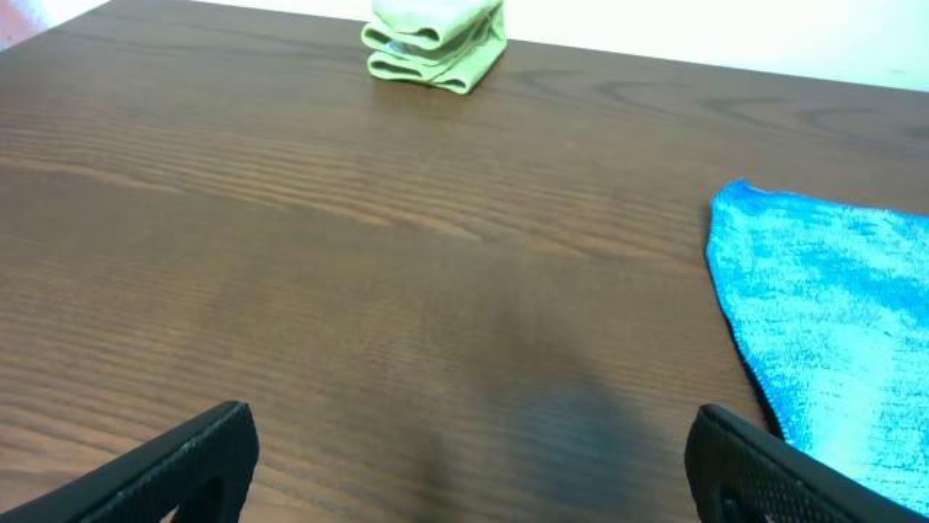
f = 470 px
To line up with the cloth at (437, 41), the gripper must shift left.
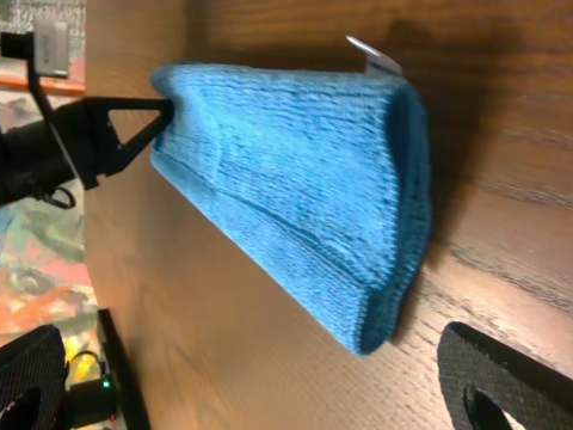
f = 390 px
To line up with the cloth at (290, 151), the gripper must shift right.
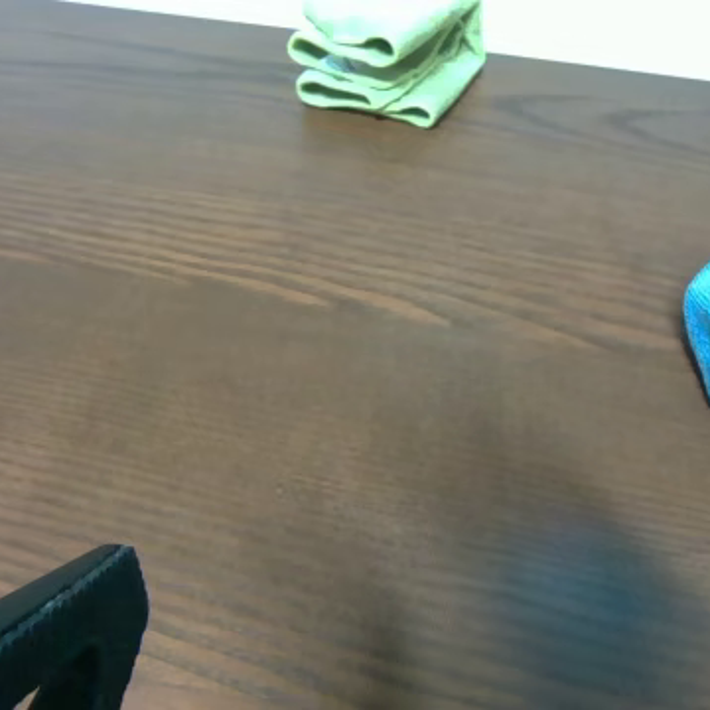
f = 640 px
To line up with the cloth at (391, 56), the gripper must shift left.
